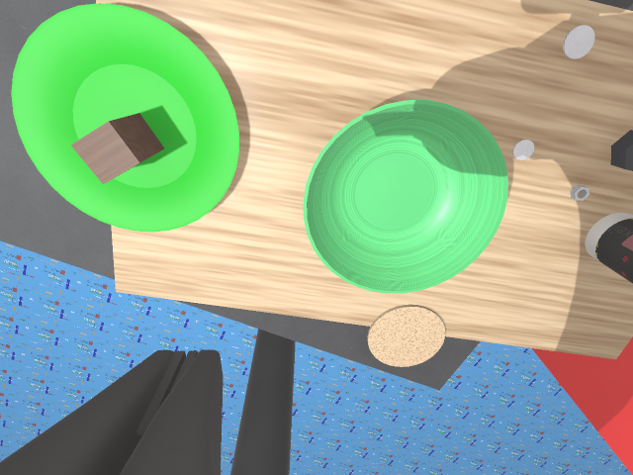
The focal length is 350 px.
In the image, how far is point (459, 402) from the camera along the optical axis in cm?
178.9

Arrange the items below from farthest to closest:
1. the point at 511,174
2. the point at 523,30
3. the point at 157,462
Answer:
the point at 511,174
the point at 523,30
the point at 157,462

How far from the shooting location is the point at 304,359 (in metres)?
1.644

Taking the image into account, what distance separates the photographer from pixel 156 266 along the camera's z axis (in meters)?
0.364

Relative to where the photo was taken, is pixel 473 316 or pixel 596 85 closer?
pixel 596 85

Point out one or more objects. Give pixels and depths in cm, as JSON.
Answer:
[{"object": "coin", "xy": [523, 149], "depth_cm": 31.8}, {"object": "nut", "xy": [582, 195], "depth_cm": 33.7}, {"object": "plate", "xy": [117, 80], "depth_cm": 28.5}, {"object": "bowl", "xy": [406, 196], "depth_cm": 33.2}, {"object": "block", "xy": [118, 146], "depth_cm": 25.7}, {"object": "coaster", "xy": [406, 335], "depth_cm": 40.5}]

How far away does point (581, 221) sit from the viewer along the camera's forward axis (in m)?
0.352

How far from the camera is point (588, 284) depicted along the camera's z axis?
38.5 centimetres

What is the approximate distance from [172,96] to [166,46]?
3.7 centimetres

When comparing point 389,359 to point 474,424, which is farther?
point 474,424

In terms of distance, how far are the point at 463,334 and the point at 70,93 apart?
453mm

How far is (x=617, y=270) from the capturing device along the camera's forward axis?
12.95 inches

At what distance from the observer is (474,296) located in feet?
1.274

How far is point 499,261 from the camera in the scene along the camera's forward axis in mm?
370

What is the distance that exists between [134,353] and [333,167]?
5.439ft

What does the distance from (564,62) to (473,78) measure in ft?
0.242

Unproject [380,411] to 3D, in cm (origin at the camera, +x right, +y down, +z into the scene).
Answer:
(32.5, 88.4, 180.5)

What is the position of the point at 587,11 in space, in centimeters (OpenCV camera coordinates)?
(21.0, -17.5, 27.5)
